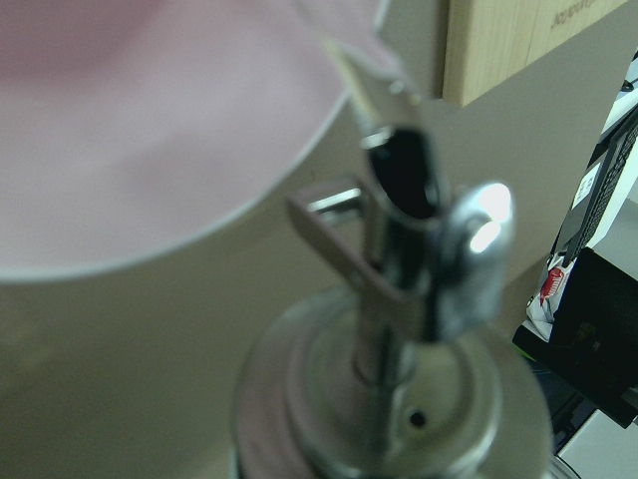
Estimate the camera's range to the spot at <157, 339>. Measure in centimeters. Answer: 26 centimeters
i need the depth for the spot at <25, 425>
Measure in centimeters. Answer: 24 centimeters
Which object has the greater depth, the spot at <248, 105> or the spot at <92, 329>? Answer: the spot at <92, 329>
